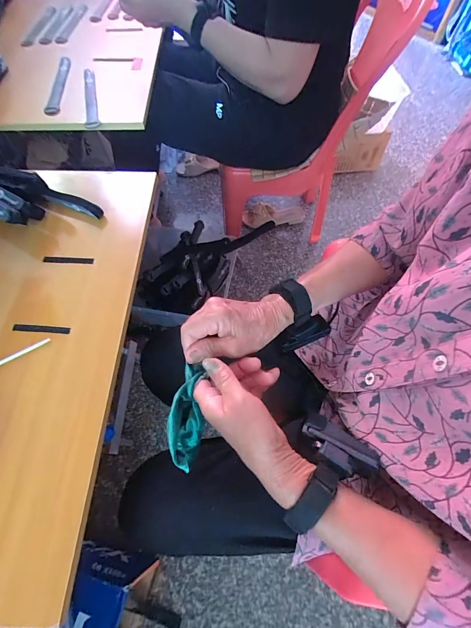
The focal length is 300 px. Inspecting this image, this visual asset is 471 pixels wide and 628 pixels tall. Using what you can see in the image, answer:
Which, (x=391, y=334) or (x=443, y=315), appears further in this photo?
(x=391, y=334)

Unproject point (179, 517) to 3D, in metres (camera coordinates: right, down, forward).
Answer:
(-0.067, 0.243, 0.363)

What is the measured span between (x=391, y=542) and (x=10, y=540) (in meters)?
0.361

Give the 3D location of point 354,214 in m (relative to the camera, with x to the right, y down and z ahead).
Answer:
(0.447, -0.375, 1.148)

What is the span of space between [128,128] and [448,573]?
71.1cm

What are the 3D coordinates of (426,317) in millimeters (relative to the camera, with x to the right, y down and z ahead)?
(152, 3, 242)

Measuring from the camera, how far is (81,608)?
498 mm

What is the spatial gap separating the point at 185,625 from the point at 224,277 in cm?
82.6

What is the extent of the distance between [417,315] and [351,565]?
0.729ft

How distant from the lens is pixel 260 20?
0.593 metres

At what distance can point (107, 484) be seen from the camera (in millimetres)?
760

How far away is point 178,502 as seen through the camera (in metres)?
0.372

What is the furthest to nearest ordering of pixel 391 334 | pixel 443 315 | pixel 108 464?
pixel 108 464
pixel 391 334
pixel 443 315

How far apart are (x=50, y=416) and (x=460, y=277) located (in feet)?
1.433

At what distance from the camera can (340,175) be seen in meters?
1.217

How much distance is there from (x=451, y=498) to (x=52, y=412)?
0.409 meters

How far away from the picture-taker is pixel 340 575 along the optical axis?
1.043ft

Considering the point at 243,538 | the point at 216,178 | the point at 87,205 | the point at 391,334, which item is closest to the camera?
the point at 391,334

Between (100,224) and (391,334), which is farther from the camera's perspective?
(100,224)

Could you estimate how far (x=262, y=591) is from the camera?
25.65 inches

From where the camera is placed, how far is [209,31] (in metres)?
0.518

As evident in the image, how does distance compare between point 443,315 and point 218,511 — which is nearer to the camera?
point 443,315

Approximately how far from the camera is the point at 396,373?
0.915 feet
